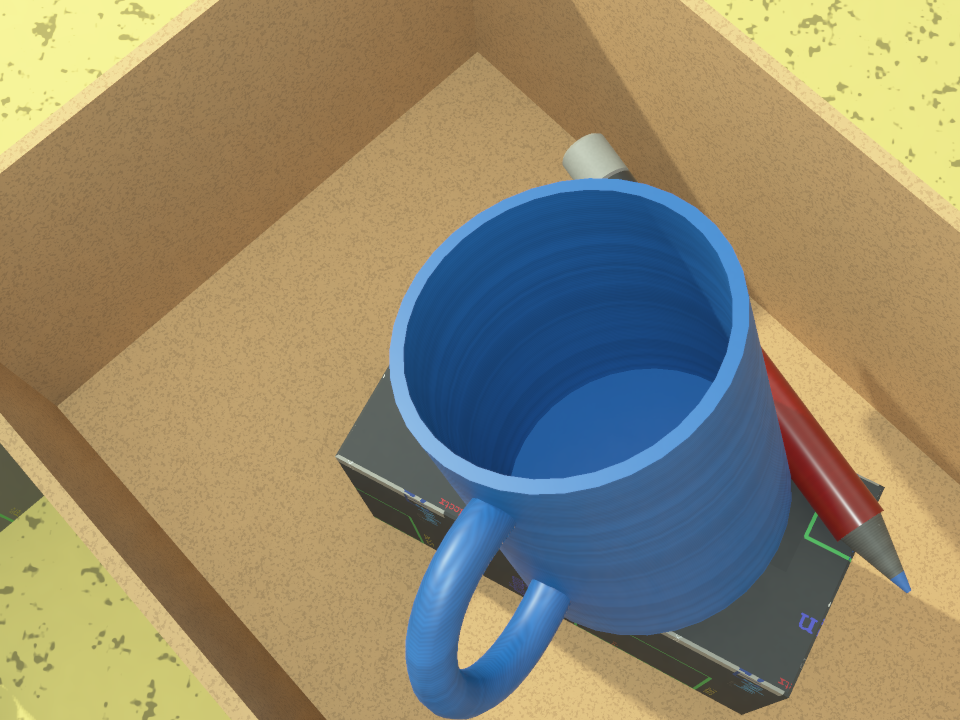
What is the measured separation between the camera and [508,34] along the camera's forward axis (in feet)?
1.373

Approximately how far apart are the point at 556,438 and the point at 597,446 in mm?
11

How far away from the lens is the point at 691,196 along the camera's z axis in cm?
39.6

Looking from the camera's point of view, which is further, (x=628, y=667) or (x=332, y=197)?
(x=332, y=197)

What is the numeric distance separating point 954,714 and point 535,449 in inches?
6.32

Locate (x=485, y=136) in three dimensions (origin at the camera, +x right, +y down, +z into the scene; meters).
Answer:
(0.002, -0.078, 0.440)

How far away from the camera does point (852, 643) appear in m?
0.378

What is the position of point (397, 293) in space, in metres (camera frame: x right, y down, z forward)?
(-0.028, -0.022, 0.423)

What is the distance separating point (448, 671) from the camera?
0.777 feet

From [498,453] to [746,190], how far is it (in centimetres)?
11.8

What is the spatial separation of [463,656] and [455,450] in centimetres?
13.3

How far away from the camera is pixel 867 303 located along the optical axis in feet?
1.163

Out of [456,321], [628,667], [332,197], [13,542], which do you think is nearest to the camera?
[456,321]

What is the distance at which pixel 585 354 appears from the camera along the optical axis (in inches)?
12.19

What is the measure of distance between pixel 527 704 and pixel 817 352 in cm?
14.5

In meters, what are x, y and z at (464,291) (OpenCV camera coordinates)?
(-0.003, -0.015, 0.270)

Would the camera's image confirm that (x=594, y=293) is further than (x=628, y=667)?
No

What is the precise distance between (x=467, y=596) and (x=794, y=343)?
21.1 cm

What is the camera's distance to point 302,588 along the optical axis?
1.287 ft

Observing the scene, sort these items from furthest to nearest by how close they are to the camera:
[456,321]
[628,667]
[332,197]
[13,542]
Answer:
[332,197] → [13,542] → [628,667] → [456,321]

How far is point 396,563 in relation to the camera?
1.290 ft

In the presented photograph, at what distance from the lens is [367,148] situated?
0.441 metres

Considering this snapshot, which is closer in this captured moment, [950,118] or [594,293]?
[594,293]
